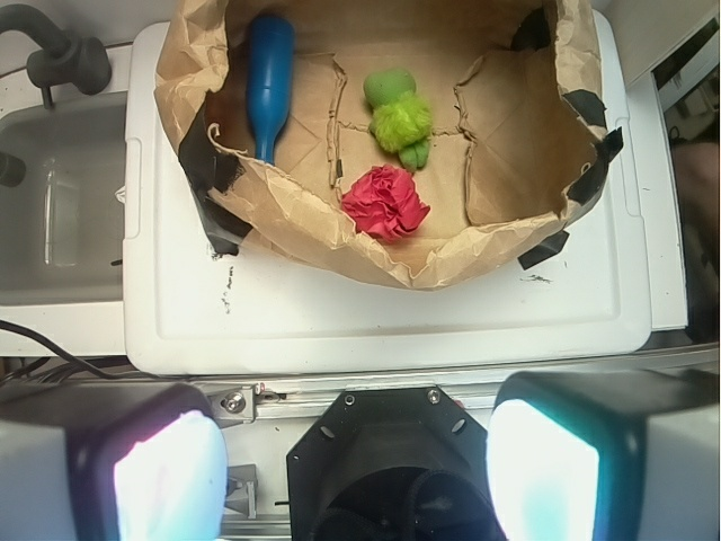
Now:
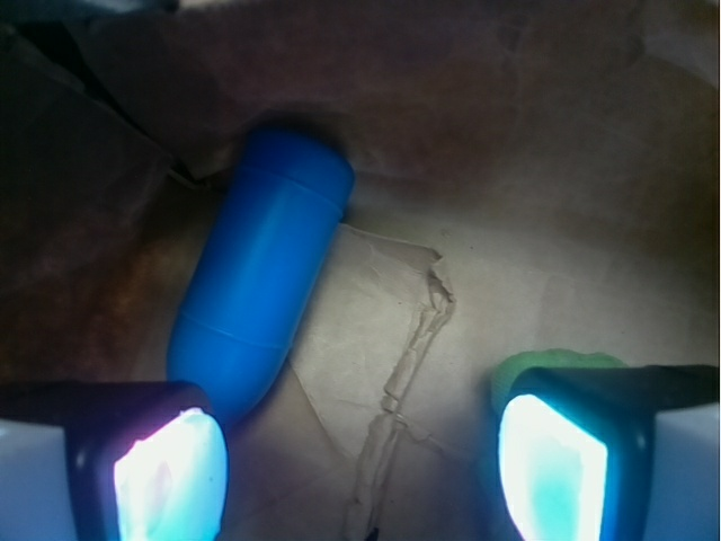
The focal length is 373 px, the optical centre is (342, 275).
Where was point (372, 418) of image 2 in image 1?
[327, 122]
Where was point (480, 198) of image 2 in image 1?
[345, 32]
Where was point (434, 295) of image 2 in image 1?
[338, 73]
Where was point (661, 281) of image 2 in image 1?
[426, 48]
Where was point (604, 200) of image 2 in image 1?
[389, 19]
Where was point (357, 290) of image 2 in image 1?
[308, 80]
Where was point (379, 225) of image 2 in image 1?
[309, 54]
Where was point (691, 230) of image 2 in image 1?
[428, 23]
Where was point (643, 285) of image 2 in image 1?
[418, 51]
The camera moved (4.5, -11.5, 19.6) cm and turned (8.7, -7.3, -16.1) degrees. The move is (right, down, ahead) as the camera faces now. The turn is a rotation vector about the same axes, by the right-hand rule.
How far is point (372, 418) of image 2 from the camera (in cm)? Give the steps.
In image 1: (327, 122)
Lens distortion: small
Without the rotation = (327, 122) rotated by (-8.7, 7.3, 16.1) degrees = (407, 191)
Shift in y = 191 − 418 = -227 px
Pixels from centre = 191 − 275 = -84 px
Depth = (focal length × move down − pixels from centre × move ahead) / shift = (373 × (-11.5) − (-84) × 19.6) / (-227) = (-4289.5 − (-1646.4)) / (-227) = -2643.1 / (-227) = 11.6 cm
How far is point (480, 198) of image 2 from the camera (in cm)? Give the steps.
In image 1: (345, 32)
Lens distortion: too large to triangulate
Depth ≈ 12.1 cm
